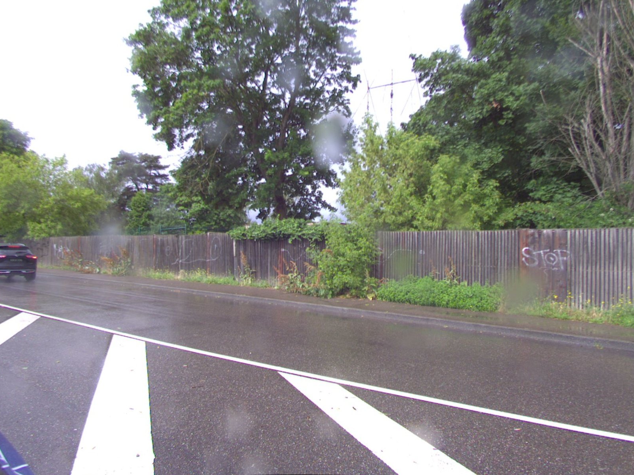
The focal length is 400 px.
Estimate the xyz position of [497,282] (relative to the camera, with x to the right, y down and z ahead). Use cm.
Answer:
(470, 114, 1054)

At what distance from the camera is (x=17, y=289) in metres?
13.9

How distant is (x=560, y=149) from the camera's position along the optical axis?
11.9 metres

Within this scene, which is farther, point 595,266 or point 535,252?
point 535,252

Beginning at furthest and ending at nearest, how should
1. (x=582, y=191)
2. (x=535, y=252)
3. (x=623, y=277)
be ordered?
(x=582, y=191) → (x=535, y=252) → (x=623, y=277)

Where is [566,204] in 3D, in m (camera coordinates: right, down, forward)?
(6.10, -0.80, 9.93)

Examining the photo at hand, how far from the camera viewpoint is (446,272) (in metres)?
11.3

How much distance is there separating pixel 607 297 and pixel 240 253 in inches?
440

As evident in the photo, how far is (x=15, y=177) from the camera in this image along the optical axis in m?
26.1

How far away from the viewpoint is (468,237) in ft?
36.0

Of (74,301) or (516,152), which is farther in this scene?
(516,152)

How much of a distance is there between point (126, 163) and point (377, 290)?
246ft

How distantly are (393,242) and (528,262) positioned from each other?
12.0 ft

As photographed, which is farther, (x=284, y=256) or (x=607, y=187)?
(x=284, y=256)

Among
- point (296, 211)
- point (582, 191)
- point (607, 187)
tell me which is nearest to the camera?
point (607, 187)

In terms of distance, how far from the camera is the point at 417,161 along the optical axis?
534 inches

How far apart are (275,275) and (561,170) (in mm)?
9928

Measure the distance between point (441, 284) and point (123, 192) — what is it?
79.3m

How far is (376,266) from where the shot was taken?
40.8 ft

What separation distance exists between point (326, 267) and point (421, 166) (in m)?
5.16

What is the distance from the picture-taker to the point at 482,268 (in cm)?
1074

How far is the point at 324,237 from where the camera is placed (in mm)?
13447

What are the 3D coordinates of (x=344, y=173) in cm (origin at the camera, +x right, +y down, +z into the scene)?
(113, -262, 1665)
